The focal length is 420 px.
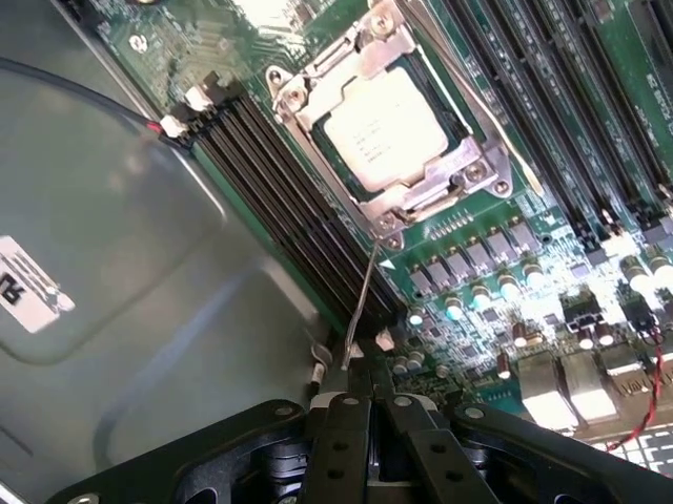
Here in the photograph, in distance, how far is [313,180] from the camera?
0.670 feet

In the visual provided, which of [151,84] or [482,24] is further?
[151,84]

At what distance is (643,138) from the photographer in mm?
153

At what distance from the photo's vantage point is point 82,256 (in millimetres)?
150

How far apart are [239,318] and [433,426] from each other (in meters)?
0.126

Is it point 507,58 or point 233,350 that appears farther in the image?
point 233,350

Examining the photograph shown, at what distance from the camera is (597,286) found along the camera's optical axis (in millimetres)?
189

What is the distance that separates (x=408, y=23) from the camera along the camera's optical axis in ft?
0.513

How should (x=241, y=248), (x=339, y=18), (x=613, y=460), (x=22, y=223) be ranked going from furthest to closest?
(x=241, y=248), (x=339, y=18), (x=22, y=223), (x=613, y=460)

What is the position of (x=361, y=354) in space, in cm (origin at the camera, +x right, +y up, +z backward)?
(1.4, -5.4, -22.8)

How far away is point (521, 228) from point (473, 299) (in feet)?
0.139

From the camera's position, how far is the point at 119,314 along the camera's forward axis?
0.152 m

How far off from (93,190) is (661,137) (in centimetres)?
22.2

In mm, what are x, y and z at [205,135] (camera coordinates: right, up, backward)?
(-64, 60, -203)

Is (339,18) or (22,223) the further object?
(339,18)

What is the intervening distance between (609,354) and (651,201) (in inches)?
3.08

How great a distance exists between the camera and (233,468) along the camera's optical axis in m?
0.090

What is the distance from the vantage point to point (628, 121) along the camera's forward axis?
6.05 inches

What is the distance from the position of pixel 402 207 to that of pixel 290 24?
0.300 feet

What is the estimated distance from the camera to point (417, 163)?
7.01 inches

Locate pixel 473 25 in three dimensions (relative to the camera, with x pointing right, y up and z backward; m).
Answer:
(0.051, 0.086, -0.152)

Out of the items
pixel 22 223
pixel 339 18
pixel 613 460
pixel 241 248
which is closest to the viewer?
pixel 613 460

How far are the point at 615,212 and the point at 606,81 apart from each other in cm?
5.2
